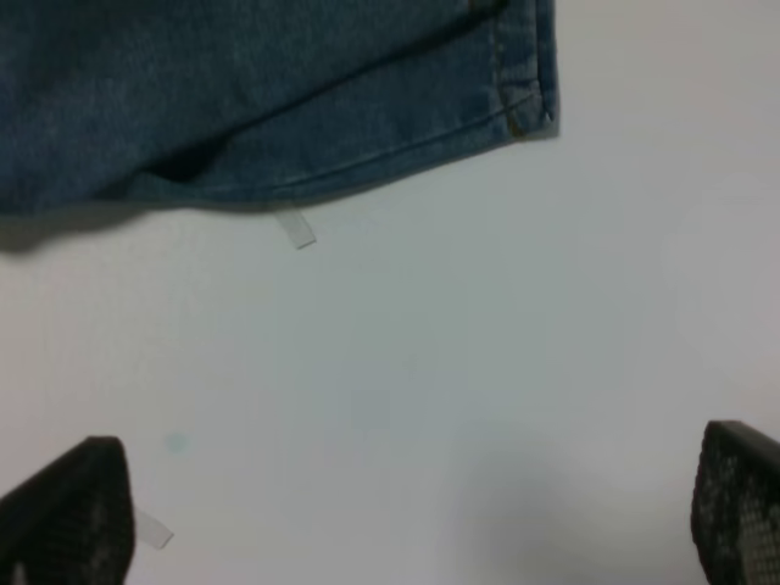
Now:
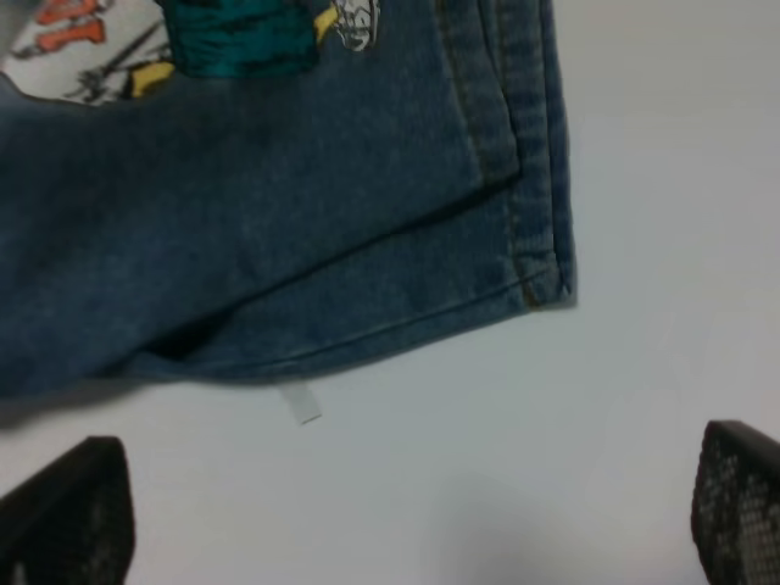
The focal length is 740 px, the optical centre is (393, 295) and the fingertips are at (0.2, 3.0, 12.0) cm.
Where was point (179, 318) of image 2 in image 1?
[177, 141]
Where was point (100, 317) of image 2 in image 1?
[101, 137]
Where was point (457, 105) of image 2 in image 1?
out of view
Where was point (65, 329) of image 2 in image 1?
[69, 148]
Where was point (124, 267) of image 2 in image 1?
[121, 90]
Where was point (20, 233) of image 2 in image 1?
[19, 52]
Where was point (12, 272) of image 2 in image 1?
[13, 91]
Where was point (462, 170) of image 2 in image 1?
out of view
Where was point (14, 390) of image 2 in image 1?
[25, 209]
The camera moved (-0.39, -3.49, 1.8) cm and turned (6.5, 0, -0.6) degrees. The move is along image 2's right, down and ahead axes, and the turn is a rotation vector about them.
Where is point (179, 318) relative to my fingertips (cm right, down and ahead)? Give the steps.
In image 1: (177, 141)
Lens distortion: small
Without the rotation = (177, 141) rotated by (-6.5, 0, 0.6) degrees = (182, 225)
Disparity in y = 225 - 318 = -93 px
Pixels from centre = 225 - 295 = -70 px
Depth = (focal length * move down - pixels from centre * move ahead) / disparity = (740 * (-3.49) - (-70) * 1.8) / (-93) = (-2582.6 - (-126)) / (-93) = -2456.6 / (-93) = 26.4 cm
Right of the camera = (x - centre x) * depth / focal length = (179 - 393) * 26.4 / 740 = -7.6 cm
Down from the camera = (y - centre y) * depth / focal length = (318 - 295) * 26.4 / 740 = 0.8 cm
Offset = (right, down, depth) - fingertips = (-7.6, 0.8, 26.4) - (0.2, 3.0, 12.0) = (-7.8, -2.2, 14.4) cm
Between the fingers? no
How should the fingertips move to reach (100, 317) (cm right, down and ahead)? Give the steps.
In image 1: (101, 137)
Lens distortion: small
Without the rotation = (101, 137) rotated by (-6.5, 0, 0.6) degrees = (107, 220)
Disparity in y = 220 - 317 = -97 px
Pixels from centre = 220 - 295 = -75 px
Depth = (focal length * move down - pixels from centre * move ahead) / disparity = (740 * (-3.49) - (-75) * 1.8) / (-97) = (-2582.6 - (-135)) / (-97) = -2447.6 / (-97) = 25.2 cm
Right of the camera = (x - centre x) * depth / focal length = (100 - 393) * 25.2 / 740 = -10.0 cm
Down from the camera = (y - centre y) * depth / focal length = (317 - 295) * 25.2 / 740 = 0.7 cm
Offset = (right, down, depth) - fingertips = (-10.0, 0.7, 25.2) - (0.2, 3.0, 12.0) = (-10.2, -2.3, 13.2) cm
Between the fingers? no
